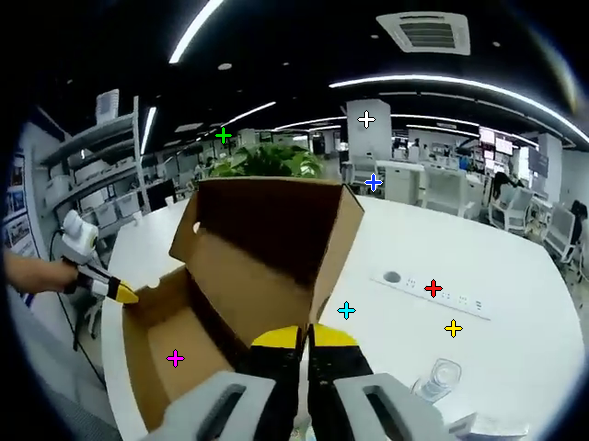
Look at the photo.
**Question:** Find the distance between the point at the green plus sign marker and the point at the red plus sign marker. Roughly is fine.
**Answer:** about 6.9 m

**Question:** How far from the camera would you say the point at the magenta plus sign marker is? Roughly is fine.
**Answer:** about 0.2 m

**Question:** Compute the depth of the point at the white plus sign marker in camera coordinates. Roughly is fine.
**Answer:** about 4.6 m

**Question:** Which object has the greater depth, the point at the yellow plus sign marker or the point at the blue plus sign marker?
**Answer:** the point at the blue plus sign marker

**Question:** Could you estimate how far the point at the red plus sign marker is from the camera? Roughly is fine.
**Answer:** about 0.3 m

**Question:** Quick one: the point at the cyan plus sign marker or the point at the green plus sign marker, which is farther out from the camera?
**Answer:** the point at the green plus sign marker

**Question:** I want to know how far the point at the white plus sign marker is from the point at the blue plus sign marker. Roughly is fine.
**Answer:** about 3.0 m

